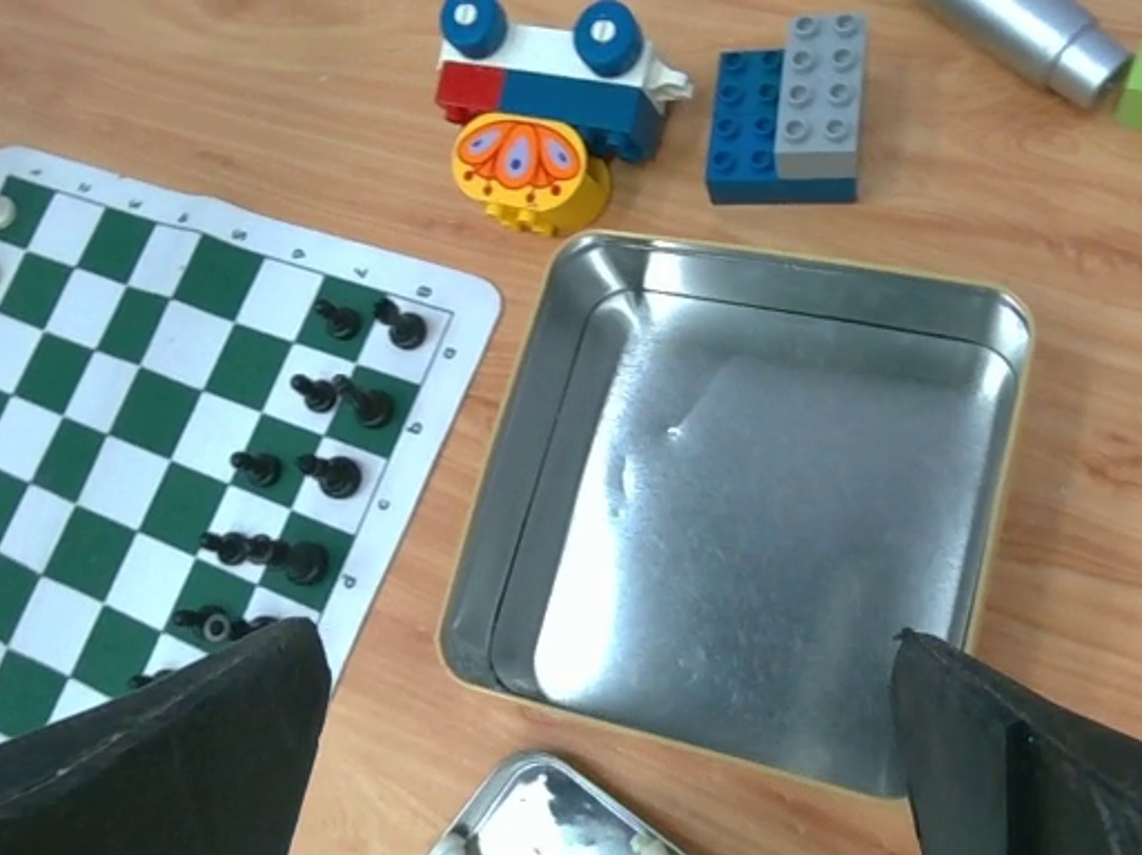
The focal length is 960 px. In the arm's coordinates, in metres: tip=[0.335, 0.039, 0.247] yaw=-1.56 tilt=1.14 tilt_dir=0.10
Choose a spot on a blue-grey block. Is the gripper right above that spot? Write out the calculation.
Blue-grey block: at (827, 50)
Spot straight below the gripper: (752, 726)
Error right in the picture ≈ 0.044 m
Error up in the picture ≈ 0.264 m
Picture right, in the arm's axes = (cos(yaw), sin(yaw)) = (cos(-1.56), sin(-1.56)) = (0.011, -1.000)
Picture up, in the arm's axes = (-sin(yaw), cos(yaw)) = (1.000, 0.011)
Move = error right × picture right + error up × picture up = 0.044 × (0.011, -1.000) + 0.264 × (1.000, 0.011) = (0.264, -0.041) m
New position = tip + move = (0.335, 0.039) + (0.264, -0.041) = (0.599, -0.002) m
Distance to move = √(0.264² + (-0.041)²) = 0.267 m
Lined up (within 0.02 m)? 0.267 ≥ 0.02, so no
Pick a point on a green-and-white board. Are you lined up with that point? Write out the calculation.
Green-and-white board: at (72, 395)
Spot straight below the gripper: (752, 726)
Error right in the picture ≈ -0.339 m
Error up in the picture ≈ 0.171 m
Picture right, in the arm's axes = (cos(yaw), sin(yaw)) = (cos(-1.56), sin(-1.56)) = (0.011, -1.000)
Picture up, in the arm's axes = (-sin(yaw), cos(yaw)) = (1.000, 0.011)
Move = error right × picture right + error up × picture up = -0.339 × (0.011, -1.000) + 0.171 × (1.000, 0.011) = (0.167, 0.341) m
New position = tip + move = (0.335, 0.039) + (0.167, 0.341) = (0.502, 0.380) m
Distance to move = √(0.167² + 0.341²) = 0.380 m
Lined up (within 0.02 m)? 0.380 ≥ 0.02, so no
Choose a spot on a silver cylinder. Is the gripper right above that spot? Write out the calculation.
Silver cylinder: at (1074, 56)
Spot straight below the gripper: (752, 726)
Error right in the picture ≈ 0.140 m
Error up in the picture ≈ 0.254 m
Picture right, in the arm's axes = (cos(yaw), sin(yaw)) = (cos(-1.56), sin(-1.56)) = (0.011, -1.000)
Picture up, in the arm's axes = (-sin(yaw), cos(yaw)) = (1.000, 0.011)
Move = error right × picture right + error up × picture up = 0.140 × (0.011, -1.000) + 0.254 × (1.000, 0.011) = (0.256, -0.137) m
New position = tip + move = (0.335, 0.039) + (0.256, -0.137) = (0.591, -0.098) m
Distance to move = √(0.256² + (-0.137)²) = 0.290 m
Lined up (within 0.02 m)? 0.290 ≥ 0.02, so no
